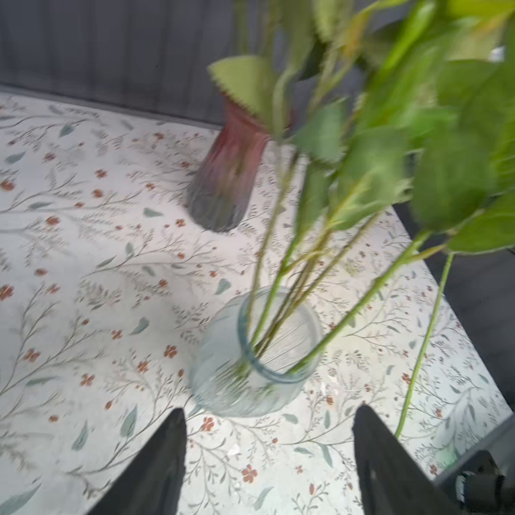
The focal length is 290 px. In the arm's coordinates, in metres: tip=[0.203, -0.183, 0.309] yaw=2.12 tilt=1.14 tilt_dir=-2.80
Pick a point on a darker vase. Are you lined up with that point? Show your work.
Darker vase: pixel (230, 174)
Going straight down, the gripper lands at: (154, 467)
Error right in the image ≈ 0.019 m
Error up in the image ≈ 0.324 m
Image right, in the arm's axes = (cos(yaw), sin(yaw)) = (cos(2.12), sin(2.12)) = (-0.522, 0.853)
Image up, in the arm's axes = (-sin(yaw), cos(yaw)) = (-0.853, -0.522)
Move = error right × image right + error up × image up = 0.019 × (-0.522, 0.853) + 0.324 × (-0.853, -0.522) = (-0.286, -0.153) m
Target = tip + move = (0.203, -0.183) + (-0.286, -0.153) = (-0.083, -0.336) m
Length of the move = √((-0.286)² + (-0.153)²) = 0.324 m
Lined up (within 0.02 m)? 0.324 ≥ 0.02, so no
